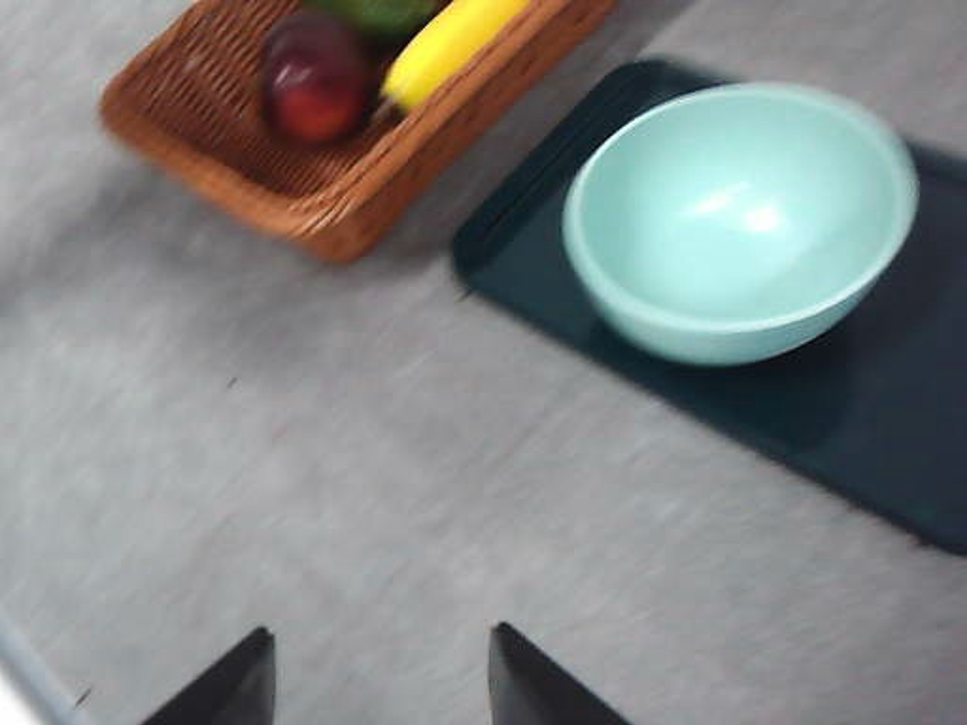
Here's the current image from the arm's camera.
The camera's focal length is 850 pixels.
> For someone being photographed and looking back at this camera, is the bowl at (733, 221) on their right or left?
left
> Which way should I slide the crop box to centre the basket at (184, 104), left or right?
left
